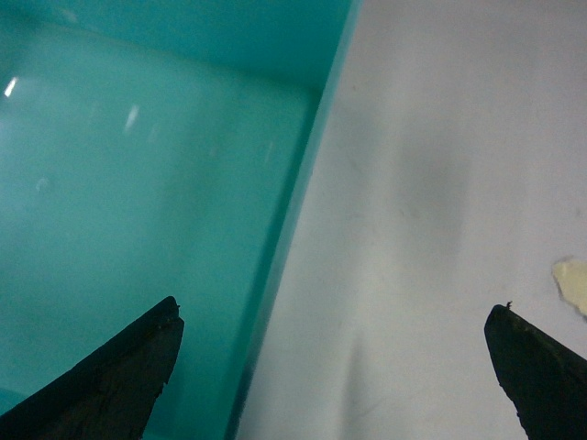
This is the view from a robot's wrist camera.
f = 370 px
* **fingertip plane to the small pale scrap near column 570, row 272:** 10 centimeters
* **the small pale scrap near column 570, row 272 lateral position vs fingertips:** Right 15 centimeters
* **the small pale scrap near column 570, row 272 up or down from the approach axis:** Down
